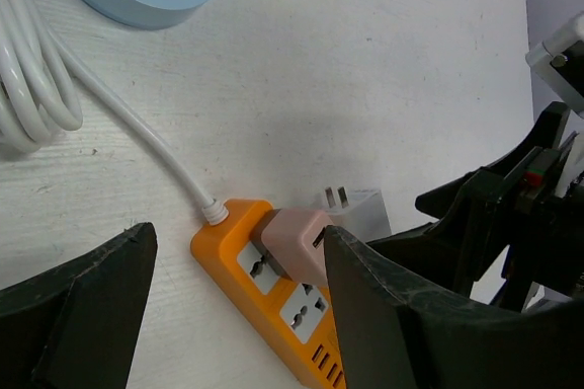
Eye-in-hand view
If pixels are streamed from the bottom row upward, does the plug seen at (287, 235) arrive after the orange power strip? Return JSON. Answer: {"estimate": "yes"}
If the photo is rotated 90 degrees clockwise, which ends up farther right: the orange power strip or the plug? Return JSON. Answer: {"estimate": "the plug"}
